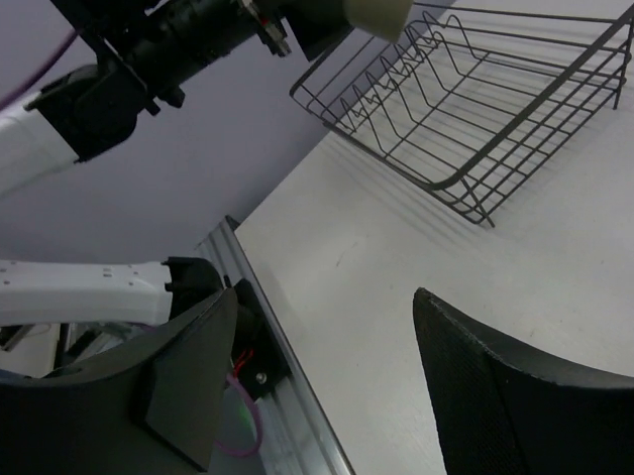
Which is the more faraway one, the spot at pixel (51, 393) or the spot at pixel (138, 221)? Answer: The spot at pixel (138, 221) is farther.
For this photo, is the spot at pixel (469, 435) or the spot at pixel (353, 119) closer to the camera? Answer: The spot at pixel (469, 435) is nearer.
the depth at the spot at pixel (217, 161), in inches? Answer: The camera is 28 inches from the spot at pixel (217, 161).
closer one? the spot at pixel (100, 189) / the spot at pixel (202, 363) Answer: Going with the spot at pixel (202, 363).
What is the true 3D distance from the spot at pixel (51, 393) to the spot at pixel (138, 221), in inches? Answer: 28 inches
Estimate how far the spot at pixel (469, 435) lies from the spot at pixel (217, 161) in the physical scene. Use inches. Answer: Straight line: 27 inches.
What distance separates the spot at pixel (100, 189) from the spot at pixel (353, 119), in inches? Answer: That's roughly 17 inches.
